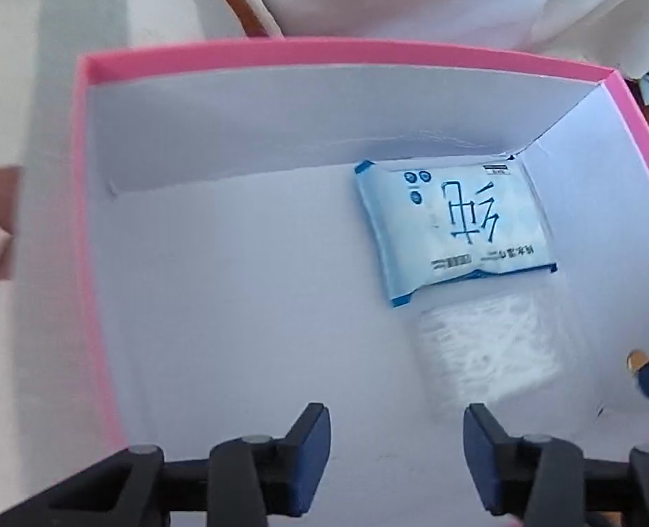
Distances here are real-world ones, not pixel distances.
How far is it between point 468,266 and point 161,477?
0.748 feet

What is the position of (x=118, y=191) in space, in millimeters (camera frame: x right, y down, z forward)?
(-110, -39, 261)

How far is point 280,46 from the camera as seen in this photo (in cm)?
19.5

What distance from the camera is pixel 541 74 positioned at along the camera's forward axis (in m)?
0.253

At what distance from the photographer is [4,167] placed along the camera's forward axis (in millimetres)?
258

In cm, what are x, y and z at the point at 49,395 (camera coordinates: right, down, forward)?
(-13.8, 6.2, 22.6)

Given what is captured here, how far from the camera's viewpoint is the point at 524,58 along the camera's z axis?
0.778 feet

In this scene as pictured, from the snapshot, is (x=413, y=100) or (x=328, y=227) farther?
(x=328, y=227)

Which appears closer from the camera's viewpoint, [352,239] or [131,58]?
[131,58]

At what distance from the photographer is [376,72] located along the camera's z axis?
22.5 cm

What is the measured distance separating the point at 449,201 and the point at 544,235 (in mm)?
74

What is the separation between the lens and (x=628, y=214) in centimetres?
27.2

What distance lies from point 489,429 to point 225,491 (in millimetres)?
66

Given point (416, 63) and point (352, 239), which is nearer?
point (416, 63)

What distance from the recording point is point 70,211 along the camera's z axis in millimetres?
260

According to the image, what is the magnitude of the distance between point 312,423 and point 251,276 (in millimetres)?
155

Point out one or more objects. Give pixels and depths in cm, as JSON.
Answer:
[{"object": "blue-and-white wipes packet", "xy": [452, 232], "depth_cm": 28.7}]

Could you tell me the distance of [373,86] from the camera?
0.235m
